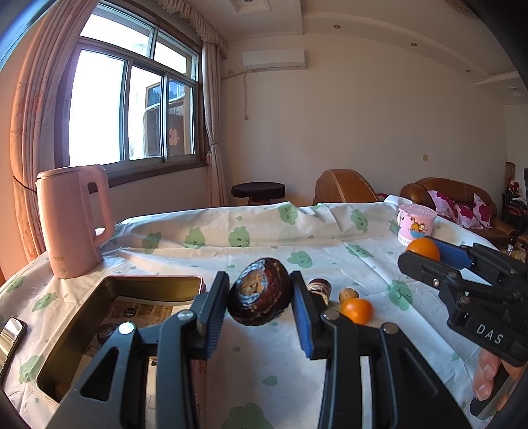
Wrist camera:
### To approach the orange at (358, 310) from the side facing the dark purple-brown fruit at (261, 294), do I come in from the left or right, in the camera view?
left

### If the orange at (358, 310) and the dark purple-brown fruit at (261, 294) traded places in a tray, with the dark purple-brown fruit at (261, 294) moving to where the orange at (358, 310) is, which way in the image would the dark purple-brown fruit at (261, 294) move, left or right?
right

